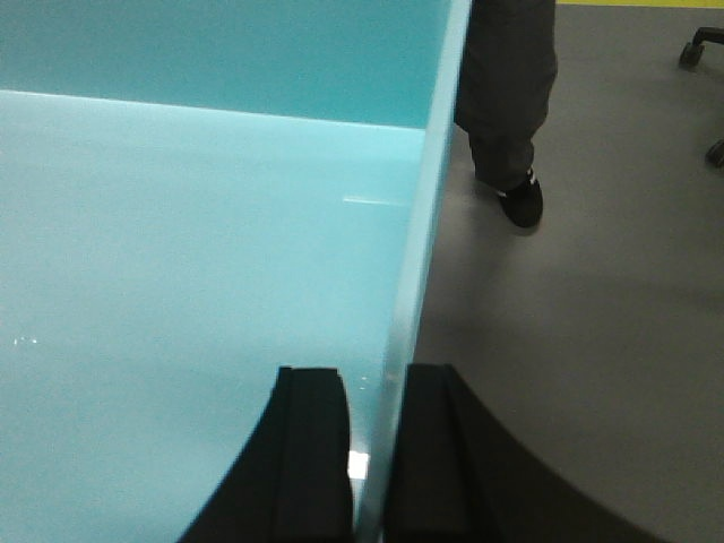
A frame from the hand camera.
Pixel column 704, row 359 appears at a camera distance of 119.2 centimetres.
Of pixel column 617, row 352 and pixel column 92, row 181, nearest the camera position is pixel column 92, row 181.
Between pixel column 256, row 524 and pixel column 617, row 352, the distance is 130.5 centimetres.
Of pixel column 261, row 48 and pixel column 256, row 524, the one nearer the lens is pixel column 256, row 524.
